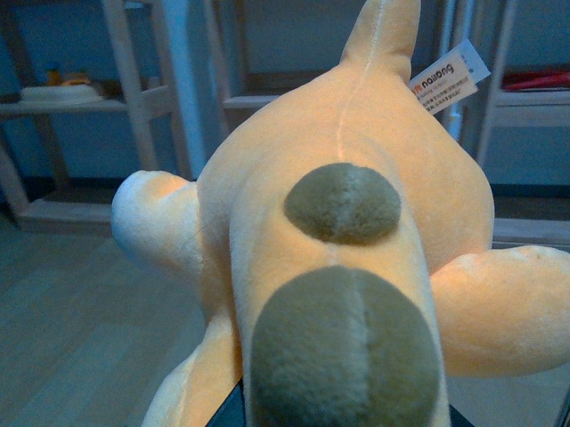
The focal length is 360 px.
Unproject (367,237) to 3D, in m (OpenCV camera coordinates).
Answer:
(0.015, 0.004, 0.065)

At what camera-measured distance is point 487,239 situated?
0.410 feet

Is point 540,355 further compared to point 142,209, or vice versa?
point 142,209

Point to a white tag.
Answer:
(447, 79)

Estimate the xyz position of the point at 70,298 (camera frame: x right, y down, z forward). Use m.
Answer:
(-0.605, 0.229, 0.994)

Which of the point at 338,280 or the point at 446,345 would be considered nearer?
the point at 338,280

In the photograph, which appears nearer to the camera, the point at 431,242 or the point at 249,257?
the point at 249,257

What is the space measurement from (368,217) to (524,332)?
0.241ft

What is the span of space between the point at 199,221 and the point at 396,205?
0.255ft

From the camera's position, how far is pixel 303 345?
0.055 m

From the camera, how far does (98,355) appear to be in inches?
32.15

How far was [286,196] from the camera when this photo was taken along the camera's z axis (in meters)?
0.072

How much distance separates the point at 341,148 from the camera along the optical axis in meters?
0.090

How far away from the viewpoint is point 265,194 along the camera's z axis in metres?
0.078

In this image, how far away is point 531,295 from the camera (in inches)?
4.06

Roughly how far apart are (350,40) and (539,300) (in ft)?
0.413

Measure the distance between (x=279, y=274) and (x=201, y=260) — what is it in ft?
0.212

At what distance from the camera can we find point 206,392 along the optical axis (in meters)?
0.104
